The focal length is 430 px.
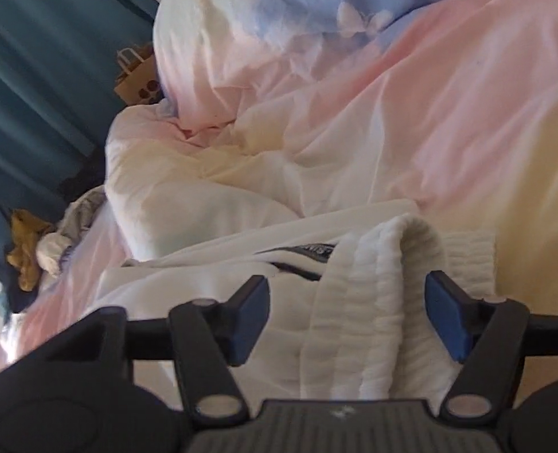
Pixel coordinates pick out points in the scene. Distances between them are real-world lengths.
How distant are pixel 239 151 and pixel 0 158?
1.52m

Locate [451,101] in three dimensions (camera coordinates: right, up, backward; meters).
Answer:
(0.120, 0.088, -0.273)

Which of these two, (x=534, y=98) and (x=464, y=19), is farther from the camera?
(x=464, y=19)

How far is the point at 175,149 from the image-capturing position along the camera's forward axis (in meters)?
0.62

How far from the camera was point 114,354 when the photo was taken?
2.97 inches

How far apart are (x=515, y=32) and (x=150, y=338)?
28.9cm

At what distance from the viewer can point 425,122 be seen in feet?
0.94

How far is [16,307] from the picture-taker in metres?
1.39

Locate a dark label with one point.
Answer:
(313, 253)

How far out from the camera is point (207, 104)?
0.62 metres

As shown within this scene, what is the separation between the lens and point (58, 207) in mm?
1692

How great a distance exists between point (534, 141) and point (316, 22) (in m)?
0.30

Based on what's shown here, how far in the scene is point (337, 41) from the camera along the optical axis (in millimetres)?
429

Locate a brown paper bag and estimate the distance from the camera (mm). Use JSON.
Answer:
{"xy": [138, 82], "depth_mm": 1538}

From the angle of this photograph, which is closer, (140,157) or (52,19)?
(140,157)

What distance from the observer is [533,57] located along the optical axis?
22.1cm

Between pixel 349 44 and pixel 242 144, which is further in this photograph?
pixel 242 144

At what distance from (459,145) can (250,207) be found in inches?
7.87

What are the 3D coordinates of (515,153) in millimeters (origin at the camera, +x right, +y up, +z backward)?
(131, 39, -208)
